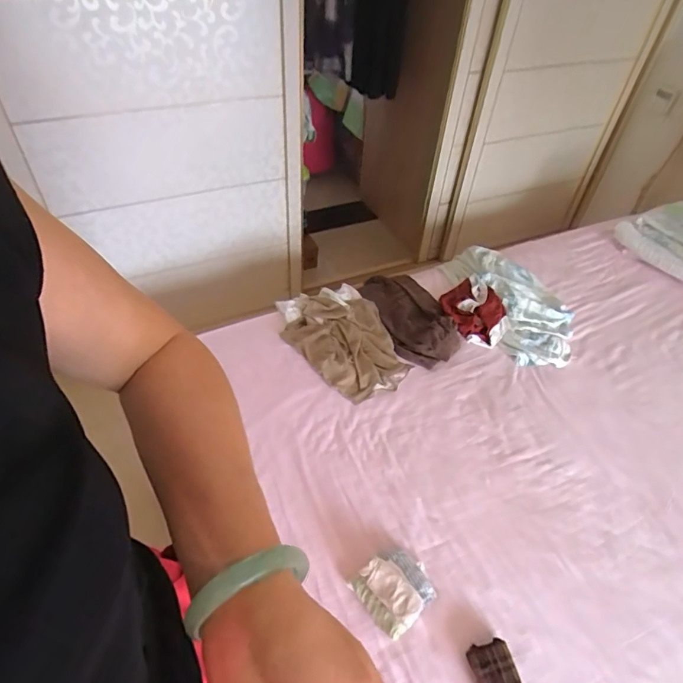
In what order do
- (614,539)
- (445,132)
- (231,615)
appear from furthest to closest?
1. (445,132)
2. (614,539)
3. (231,615)

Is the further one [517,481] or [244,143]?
[244,143]

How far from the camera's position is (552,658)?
2.507 ft

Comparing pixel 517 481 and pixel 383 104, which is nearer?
pixel 517 481

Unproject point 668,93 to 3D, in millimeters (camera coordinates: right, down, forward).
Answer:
(1334, -1013, 1907)

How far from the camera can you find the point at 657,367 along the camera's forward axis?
48.00 inches

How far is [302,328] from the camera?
1.231 m

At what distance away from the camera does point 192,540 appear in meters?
0.252

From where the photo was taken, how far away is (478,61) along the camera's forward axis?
1.477 metres

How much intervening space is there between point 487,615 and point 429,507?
0.671 feet

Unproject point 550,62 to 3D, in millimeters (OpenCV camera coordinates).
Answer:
(708, -943, 1580)

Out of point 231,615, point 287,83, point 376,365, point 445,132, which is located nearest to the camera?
point 231,615

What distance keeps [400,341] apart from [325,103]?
1687 mm

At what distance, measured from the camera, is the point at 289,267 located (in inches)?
66.57

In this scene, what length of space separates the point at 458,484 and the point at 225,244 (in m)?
1.034

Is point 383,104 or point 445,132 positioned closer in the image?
point 445,132

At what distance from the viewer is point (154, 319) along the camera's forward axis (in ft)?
1.122

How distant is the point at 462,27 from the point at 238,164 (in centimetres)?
74.1

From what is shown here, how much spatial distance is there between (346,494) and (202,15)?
3.704ft

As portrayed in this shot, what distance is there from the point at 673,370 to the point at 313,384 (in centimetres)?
94.3

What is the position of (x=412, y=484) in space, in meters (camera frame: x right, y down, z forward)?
(0.146, 0.295, 0.964)

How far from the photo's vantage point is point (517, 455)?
3.386 ft

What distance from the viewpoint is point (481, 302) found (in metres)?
1.345
